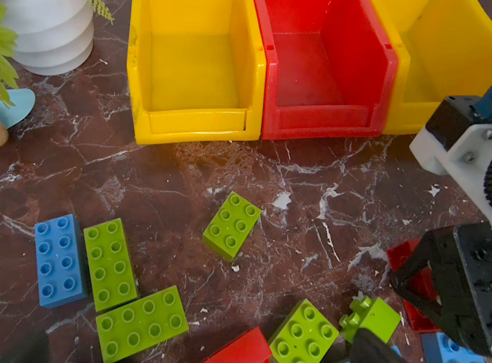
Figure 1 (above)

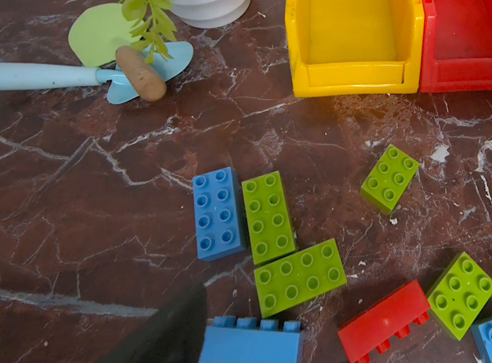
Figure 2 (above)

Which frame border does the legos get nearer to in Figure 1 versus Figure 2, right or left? left
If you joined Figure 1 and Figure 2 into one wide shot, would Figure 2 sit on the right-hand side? no
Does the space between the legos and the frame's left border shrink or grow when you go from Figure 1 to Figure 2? grow
